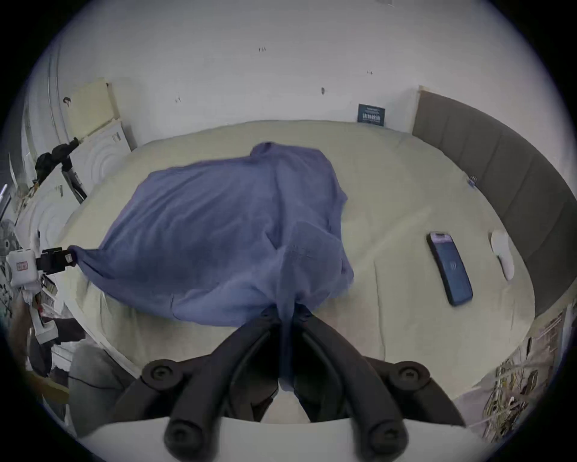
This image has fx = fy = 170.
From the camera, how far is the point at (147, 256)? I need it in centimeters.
25.7 cm
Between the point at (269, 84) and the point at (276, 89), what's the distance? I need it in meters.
0.056 m
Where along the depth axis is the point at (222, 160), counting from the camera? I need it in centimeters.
48.0 cm
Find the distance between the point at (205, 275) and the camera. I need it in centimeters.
24.5 cm
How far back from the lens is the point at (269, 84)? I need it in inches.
30.1 in
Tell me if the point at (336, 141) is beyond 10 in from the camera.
yes
